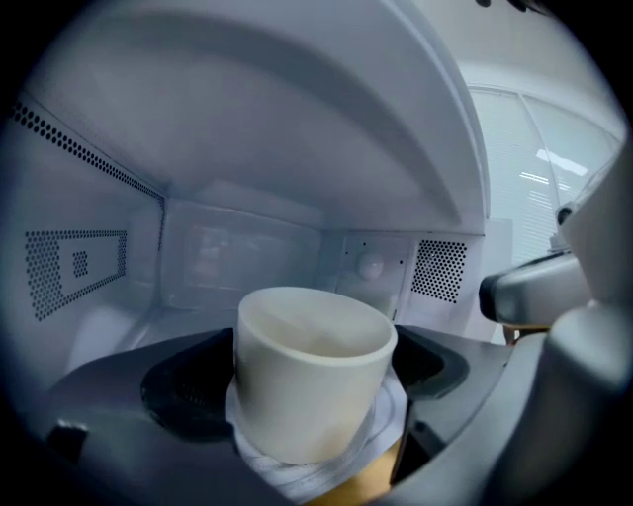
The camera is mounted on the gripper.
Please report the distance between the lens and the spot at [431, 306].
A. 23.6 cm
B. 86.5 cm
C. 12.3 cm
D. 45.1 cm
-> C.
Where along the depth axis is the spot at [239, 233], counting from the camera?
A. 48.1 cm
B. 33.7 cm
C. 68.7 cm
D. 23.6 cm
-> D.
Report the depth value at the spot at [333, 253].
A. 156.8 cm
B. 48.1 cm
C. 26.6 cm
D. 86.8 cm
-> C.
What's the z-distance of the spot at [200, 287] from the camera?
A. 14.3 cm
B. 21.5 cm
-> B.
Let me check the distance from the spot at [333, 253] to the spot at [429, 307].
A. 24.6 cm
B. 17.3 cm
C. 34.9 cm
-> B.
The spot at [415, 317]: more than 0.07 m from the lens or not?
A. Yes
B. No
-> A.
